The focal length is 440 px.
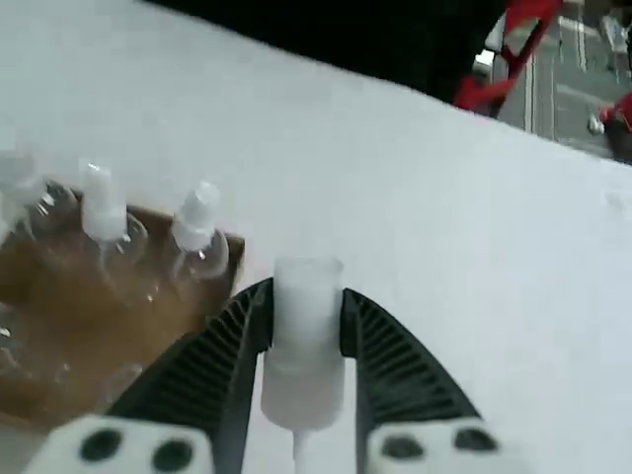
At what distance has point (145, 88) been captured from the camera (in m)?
0.438

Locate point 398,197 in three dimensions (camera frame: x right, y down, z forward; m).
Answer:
(0.074, -0.040, 0.441)

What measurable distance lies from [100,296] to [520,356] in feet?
1.174

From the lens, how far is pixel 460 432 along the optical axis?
0.256 ft

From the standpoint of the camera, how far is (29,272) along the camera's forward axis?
1.098ft

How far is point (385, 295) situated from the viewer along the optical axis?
0.397 meters

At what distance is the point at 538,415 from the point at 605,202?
251 millimetres

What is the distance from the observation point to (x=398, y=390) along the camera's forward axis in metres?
0.093

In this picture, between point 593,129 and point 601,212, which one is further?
point 593,129

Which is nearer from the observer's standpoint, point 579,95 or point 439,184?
point 439,184

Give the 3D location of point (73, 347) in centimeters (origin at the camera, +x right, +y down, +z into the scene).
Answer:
(-18.6, 8.1, 33.2)

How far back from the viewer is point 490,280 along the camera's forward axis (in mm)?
422

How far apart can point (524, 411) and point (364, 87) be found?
0.354 m

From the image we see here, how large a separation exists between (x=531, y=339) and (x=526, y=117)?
51.95 inches

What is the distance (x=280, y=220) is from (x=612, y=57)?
6.233 feet

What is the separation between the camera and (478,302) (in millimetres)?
410

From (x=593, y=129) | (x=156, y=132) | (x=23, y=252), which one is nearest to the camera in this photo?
(x=23, y=252)

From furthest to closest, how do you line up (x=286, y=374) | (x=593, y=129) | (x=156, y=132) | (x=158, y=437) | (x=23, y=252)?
1. (x=593, y=129)
2. (x=156, y=132)
3. (x=23, y=252)
4. (x=286, y=374)
5. (x=158, y=437)

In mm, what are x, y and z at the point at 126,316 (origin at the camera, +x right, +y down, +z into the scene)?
(-154, 62, 349)

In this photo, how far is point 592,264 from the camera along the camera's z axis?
45.1 cm

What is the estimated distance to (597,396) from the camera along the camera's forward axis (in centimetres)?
39.4

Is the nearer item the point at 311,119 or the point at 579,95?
the point at 311,119

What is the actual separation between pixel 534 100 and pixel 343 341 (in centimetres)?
168.1
